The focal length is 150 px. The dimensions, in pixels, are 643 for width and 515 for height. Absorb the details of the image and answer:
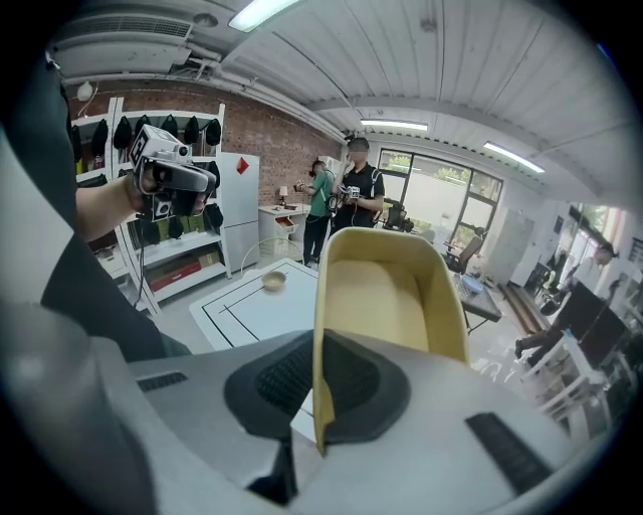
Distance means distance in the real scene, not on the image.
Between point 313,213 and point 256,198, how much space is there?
778mm

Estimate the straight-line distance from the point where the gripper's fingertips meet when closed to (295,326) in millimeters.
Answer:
466

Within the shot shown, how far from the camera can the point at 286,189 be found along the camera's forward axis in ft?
9.215

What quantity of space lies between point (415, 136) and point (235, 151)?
396.6 cm

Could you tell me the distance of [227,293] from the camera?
60.2 cm

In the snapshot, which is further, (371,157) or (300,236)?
(371,157)

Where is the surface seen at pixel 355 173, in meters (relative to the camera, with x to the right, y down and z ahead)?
(0.334, -0.788, 1.346)

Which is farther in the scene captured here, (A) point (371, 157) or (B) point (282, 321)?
(A) point (371, 157)

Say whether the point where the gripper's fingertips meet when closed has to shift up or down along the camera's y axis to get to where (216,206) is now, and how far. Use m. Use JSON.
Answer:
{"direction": "up", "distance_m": 0.552}

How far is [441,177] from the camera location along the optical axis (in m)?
3.064

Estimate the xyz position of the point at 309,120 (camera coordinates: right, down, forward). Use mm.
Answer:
(-201, -2573, 2333)

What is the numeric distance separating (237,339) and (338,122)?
445.0 cm

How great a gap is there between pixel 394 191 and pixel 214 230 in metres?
4.404

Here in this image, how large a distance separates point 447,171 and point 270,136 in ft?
13.722

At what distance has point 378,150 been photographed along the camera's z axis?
3.643m

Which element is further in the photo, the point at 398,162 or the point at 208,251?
the point at 398,162

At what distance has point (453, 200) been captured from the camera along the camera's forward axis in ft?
10.106

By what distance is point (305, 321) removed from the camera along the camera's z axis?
0.544 metres

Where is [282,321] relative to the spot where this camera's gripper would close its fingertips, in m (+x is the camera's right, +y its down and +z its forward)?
(-0.132, 0.192, 0.421)

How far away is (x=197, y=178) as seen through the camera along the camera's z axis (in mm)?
176

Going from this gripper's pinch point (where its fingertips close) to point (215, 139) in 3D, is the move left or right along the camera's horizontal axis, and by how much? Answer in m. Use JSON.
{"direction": "left", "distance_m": 0.980}

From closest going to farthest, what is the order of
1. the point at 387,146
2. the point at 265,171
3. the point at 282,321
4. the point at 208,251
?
the point at 282,321, the point at 208,251, the point at 265,171, the point at 387,146

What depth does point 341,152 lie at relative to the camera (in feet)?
13.199

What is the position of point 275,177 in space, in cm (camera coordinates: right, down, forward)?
(-84.6, -147.0, 263.5)

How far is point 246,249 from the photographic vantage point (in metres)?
1.989

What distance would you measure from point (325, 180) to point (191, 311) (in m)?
1.753

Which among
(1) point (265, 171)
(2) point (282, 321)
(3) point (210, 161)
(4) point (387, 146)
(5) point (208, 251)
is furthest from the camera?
(4) point (387, 146)
